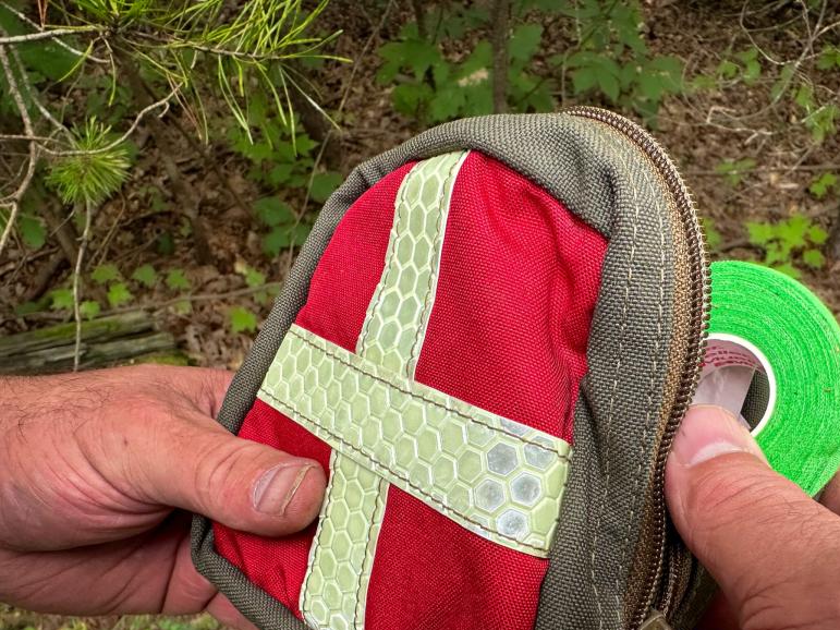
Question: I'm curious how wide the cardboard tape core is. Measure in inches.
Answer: 1.2

